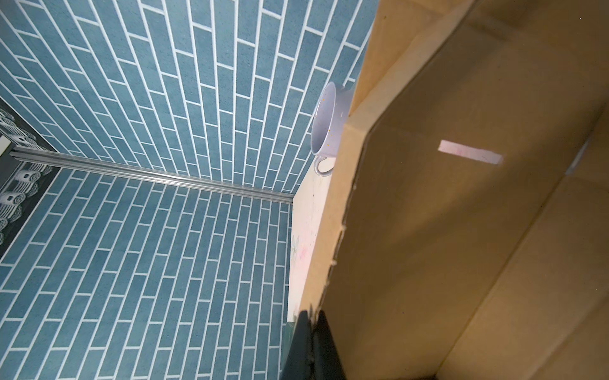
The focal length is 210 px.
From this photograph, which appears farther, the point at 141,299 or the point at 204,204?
the point at 204,204

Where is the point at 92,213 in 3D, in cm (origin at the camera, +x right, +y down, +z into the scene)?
(-73.2, 4.6, 71.9)

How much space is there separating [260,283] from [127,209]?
1.751 feet

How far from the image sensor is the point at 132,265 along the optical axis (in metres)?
0.693

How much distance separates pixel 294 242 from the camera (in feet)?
2.588

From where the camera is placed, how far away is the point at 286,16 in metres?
0.396

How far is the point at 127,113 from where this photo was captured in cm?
58.8

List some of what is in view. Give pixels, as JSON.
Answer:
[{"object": "lilac mug", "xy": [325, 128]}, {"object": "paper box", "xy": [461, 214]}]

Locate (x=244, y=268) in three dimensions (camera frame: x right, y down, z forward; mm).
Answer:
(-244, 243, 799)

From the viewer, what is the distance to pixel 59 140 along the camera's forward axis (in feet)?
2.250

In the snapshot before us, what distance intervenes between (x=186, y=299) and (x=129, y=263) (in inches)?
8.39

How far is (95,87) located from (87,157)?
0.381 m

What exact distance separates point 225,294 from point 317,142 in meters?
0.607

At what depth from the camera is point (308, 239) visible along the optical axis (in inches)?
24.34

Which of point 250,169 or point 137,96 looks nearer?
point 137,96

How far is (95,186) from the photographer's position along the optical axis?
2.483 ft

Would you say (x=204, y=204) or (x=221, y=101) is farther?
(x=204, y=204)

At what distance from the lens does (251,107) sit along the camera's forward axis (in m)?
0.572
